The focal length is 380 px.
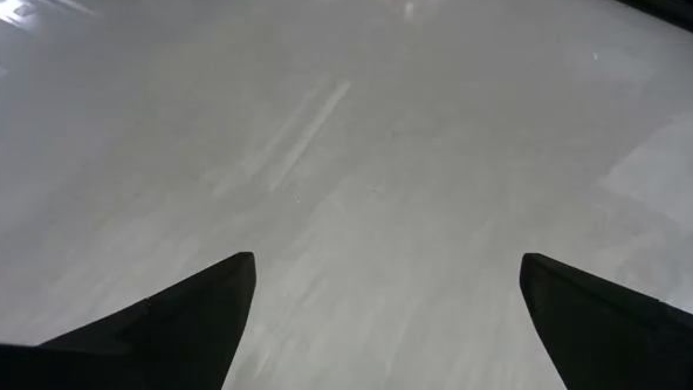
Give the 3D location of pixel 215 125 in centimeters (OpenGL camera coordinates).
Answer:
(-7.6, 4.0, -22.1)

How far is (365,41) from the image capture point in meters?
0.295

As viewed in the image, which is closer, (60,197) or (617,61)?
(60,197)

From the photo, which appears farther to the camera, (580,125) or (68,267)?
(580,125)

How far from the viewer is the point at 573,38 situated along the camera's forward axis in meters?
0.361

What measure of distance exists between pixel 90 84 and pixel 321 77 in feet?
0.455

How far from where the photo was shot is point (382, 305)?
17.9cm

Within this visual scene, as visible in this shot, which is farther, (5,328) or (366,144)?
(366,144)

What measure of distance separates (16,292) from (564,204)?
0.286 m

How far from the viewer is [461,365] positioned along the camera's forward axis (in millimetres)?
169

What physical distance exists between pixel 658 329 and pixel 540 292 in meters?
0.033

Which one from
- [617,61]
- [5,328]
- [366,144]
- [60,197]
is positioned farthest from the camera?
[617,61]

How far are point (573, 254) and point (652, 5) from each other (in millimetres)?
381

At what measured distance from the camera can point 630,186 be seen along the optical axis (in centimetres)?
25.6

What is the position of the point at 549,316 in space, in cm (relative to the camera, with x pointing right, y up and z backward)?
(5.0, -3.0, -9.2)

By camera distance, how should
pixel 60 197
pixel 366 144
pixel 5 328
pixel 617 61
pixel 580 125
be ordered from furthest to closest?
1. pixel 617 61
2. pixel 580 125
3. pixel 366 144
4. pixel 60 197
5. pixel 5 328

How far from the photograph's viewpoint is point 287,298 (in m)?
0.172

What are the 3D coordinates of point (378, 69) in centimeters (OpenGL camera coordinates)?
(2.4, 9.2, -27.9)

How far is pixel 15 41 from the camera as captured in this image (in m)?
0.229

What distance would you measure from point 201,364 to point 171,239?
0.115m

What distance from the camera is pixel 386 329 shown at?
0.172m

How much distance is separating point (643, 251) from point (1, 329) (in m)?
0.325

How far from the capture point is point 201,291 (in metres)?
0.078
